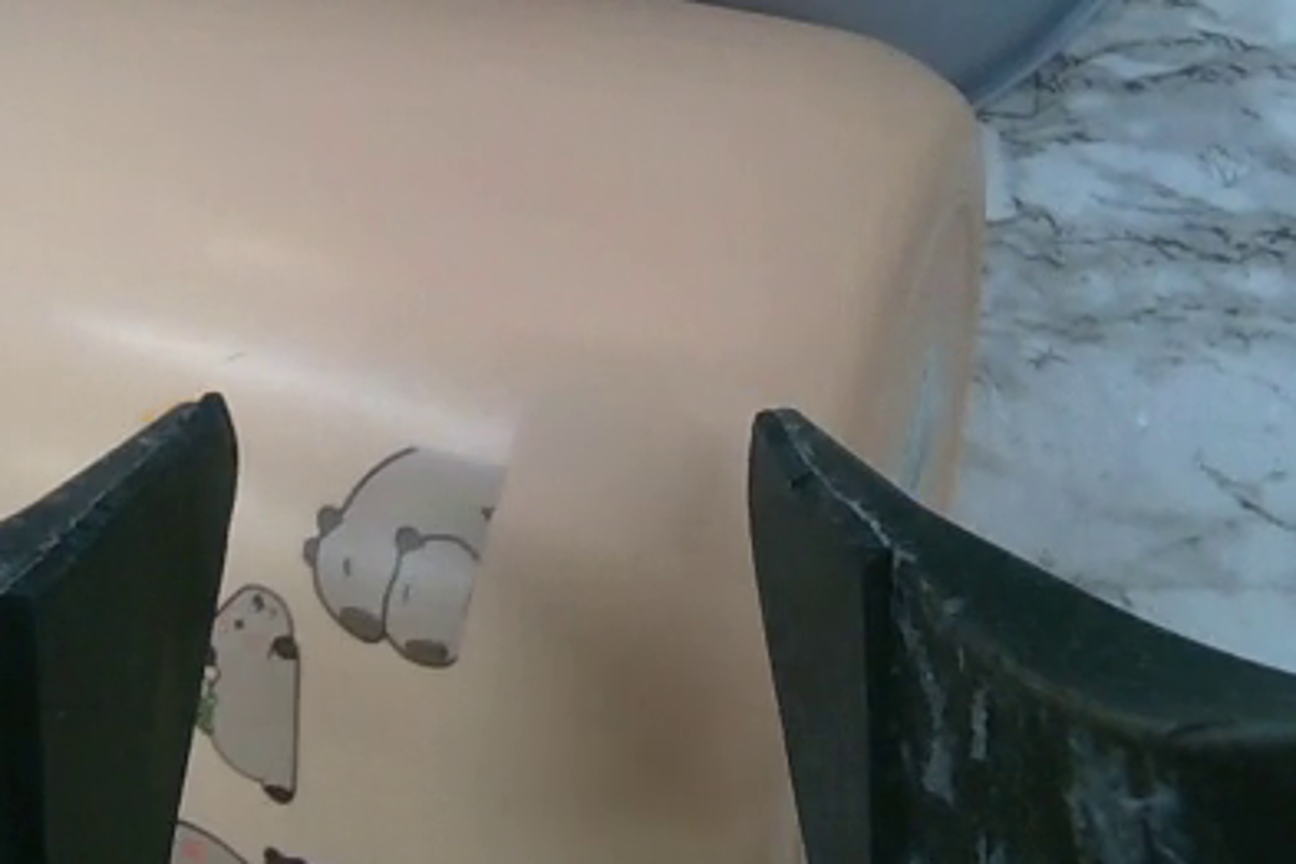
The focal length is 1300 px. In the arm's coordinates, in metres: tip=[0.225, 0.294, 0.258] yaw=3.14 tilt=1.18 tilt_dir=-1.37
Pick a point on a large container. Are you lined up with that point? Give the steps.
Large container: pixel (14, 179)
Where the gripper would land, going straight down: (603, 471)
Error right in the picture ≈ -0.105 m
Error up in the picture ≈ 0.057 m
Picture right, in the arm's axes = (cos(yaw), sin(yaw)) = (cos(3.14), sin(3.14)) = (-1.000, 0.002)
Picture up, in the arm's axes = (-sin(yaw), cos(yaw)) = (-0.002, -1.000)
Move = error right · picture right + error up · picture up = -0.105 · (-1.000, 0.002) + 0.057 · (-0.002, -1.000) = (0.105, -0.057) m
New position = tip + move = (0.225, 0.294) + (0.105, -0.057) = (0.330, 0.237) m
Length of the move = √(0.105² + (-0.057)²) = 0.119 m
Lined up (within 0.02 m)? 0.119 ≥ 0.02, so no
